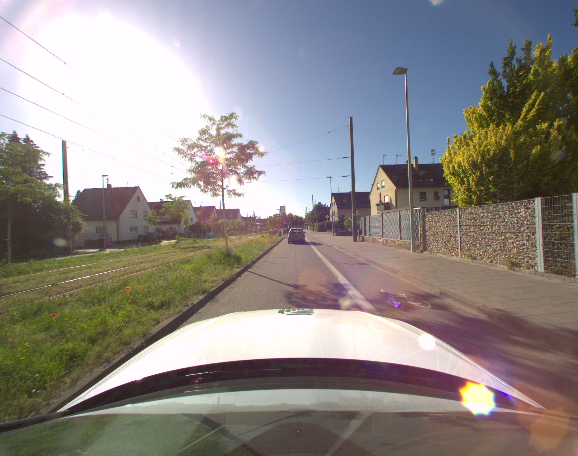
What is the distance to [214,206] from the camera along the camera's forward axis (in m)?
75.2

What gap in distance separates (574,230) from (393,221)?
847 centimetres

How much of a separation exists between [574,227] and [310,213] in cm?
7105

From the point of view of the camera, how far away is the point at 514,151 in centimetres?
687

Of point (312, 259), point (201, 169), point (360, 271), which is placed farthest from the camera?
point (312, 259)

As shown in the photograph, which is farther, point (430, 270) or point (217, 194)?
point (217, 194)

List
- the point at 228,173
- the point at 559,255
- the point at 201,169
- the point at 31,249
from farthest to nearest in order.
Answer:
1. the point at 31,249
2. the point at 228,173
3. the point at 201,169
4. the point at 559,255

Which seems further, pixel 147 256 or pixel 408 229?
pixel 147 256

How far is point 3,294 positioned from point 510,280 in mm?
12281

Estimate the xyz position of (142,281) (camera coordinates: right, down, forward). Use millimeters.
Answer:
(-4229, 1512, 6065)

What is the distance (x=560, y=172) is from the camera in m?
6.88

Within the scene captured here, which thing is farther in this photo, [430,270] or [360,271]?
[360,271]

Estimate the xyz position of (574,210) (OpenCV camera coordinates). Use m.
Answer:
(5.89, -0.33, 4.52)

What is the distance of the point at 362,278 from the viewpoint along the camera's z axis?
6384 mm

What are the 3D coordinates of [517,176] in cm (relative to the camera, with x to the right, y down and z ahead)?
(755, -166, 726)

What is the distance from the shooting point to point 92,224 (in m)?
34.4

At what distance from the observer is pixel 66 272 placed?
7927 millimetres

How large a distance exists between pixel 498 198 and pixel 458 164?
174 cm

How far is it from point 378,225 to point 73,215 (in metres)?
26.3

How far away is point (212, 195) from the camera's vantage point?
35.4 feet

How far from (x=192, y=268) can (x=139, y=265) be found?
3.60 meters

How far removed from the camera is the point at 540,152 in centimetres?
642

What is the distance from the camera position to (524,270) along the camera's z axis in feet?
18.1
